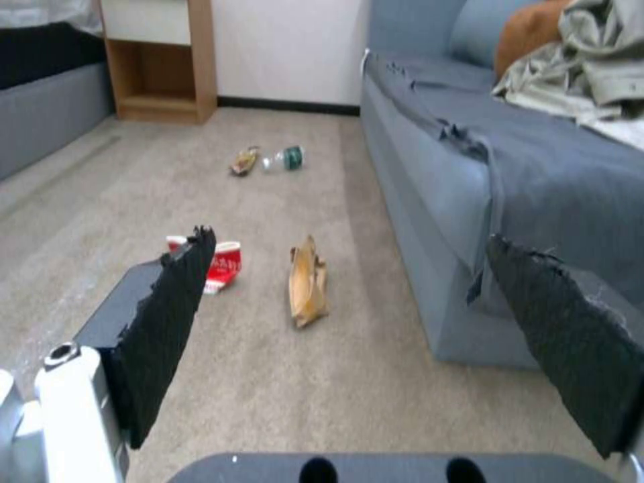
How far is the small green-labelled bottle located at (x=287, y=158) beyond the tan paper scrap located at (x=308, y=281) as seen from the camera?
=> 543 mm
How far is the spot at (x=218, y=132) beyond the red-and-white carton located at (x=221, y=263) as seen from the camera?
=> 818 mm
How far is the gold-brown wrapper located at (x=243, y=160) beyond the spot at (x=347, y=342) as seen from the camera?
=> 637 mm
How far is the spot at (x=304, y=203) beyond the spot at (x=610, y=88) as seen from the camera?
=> 386 mm
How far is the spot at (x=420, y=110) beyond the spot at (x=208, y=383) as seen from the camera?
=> 151 mm
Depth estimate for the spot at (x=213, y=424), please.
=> 497 mm
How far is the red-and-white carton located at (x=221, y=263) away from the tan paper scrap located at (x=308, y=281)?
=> 198 mm
